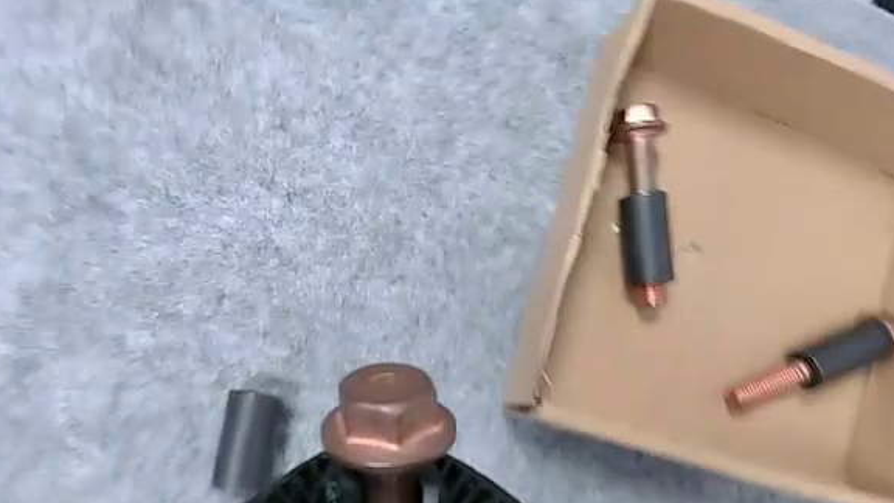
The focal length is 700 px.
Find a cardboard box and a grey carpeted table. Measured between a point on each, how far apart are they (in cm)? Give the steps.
Cardboard box: pixel (554, 311), depth ≈ 22.3 cm
Grey carpeted table: pixel (123, 218), depth ≈ 23.5 cm
Gap in the image plane ≈ 14.5 cm
Depth gap = 23.5 - 22.3 = 1.2 cm
Distance = √(gap in the image plane² + depth gap²) = √(14.5² + 1.2²) = 14.5 cm
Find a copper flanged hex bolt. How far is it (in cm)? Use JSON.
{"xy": [387, 424], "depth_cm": 11.9}
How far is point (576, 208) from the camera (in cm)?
22.7
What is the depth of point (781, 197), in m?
0.28
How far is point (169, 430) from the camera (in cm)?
23.3
